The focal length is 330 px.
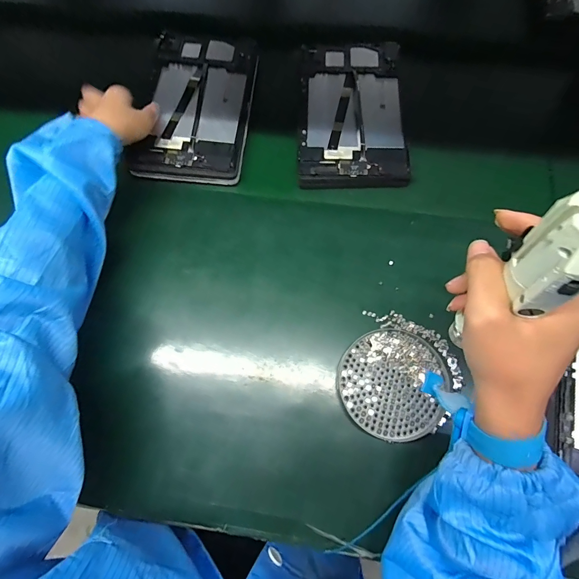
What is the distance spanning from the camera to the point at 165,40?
51.6cm

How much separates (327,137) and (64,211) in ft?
1.092

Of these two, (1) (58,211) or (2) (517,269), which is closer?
(2) (517,269)

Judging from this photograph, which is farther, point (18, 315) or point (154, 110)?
point (154, 110)

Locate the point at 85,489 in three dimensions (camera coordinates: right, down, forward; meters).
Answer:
(-0.210, 0.206, 0.342)

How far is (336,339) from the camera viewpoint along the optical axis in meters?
0.397

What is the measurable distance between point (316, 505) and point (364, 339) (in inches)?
7.12

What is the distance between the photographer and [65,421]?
0.273 m

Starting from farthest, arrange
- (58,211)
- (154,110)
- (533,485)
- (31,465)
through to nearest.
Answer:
(154,110) > (58,211) > (31,465) > (533,485)

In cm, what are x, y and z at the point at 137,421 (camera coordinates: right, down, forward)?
(-16.8, 14.6, 36.9)

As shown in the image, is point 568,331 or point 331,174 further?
point 331,174

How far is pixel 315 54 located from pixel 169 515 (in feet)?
2.091

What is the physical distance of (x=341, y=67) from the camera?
0.500 meters

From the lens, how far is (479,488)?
226 millimetres

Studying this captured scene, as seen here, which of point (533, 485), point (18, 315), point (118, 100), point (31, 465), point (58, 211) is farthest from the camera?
point (118, 100)

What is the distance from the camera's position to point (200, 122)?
474 millimetres

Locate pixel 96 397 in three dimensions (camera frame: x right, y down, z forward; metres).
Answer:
(-0.215, 0.120, 0.368)

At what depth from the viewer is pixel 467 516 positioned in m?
0.242

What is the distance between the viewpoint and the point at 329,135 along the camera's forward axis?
1.517 feet

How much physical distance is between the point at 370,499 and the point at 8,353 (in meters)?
0.360

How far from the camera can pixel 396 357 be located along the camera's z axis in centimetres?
37.1

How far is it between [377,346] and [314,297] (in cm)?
9.7

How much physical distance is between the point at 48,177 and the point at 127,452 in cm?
29.4
